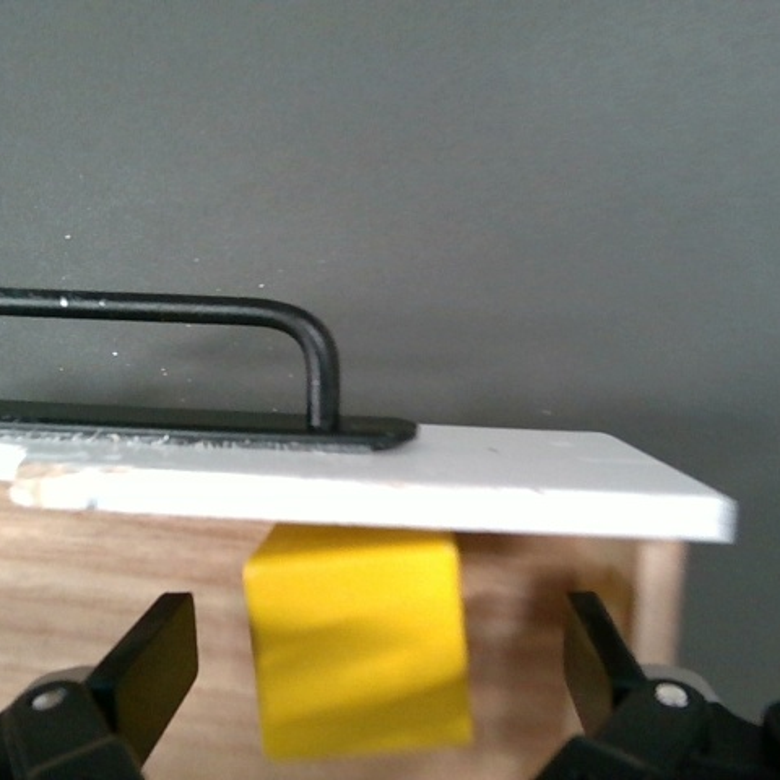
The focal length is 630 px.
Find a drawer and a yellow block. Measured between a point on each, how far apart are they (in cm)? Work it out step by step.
Drawer: pixel (372, 485), depth ≈ 12.5 cm
Yellow block: pixel (356, 637), depth ≈ 14.4 cm
Gap in the image plane ≈ 3.8 cm
Depth gap = 14.4 - 12.5 = 1.9 cm
Total distance = sqrt(gap in the image plane^2 + depth gap^2) = sqrt(3.8^2 + 1.9^2) = 4.2 cm
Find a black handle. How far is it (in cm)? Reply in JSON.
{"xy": [129, 309], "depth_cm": 14.9}
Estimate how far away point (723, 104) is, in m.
0.291
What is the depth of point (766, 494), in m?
0.313
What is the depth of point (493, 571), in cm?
19.3
